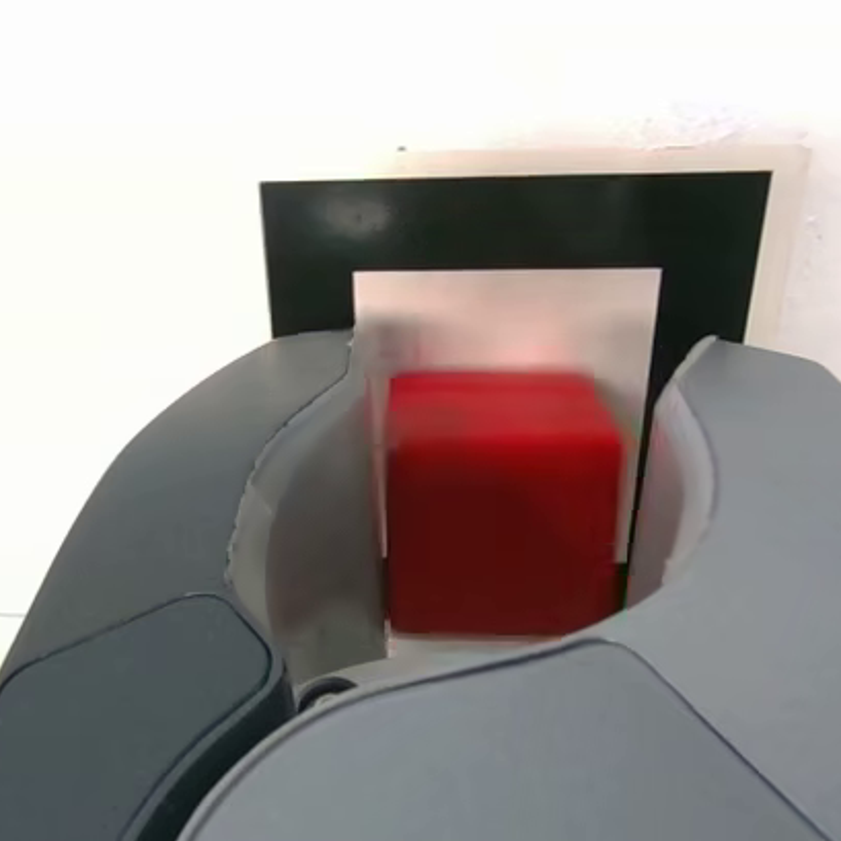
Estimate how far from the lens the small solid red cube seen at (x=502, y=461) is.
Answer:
5.3 in
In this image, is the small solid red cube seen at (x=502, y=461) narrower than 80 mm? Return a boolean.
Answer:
True
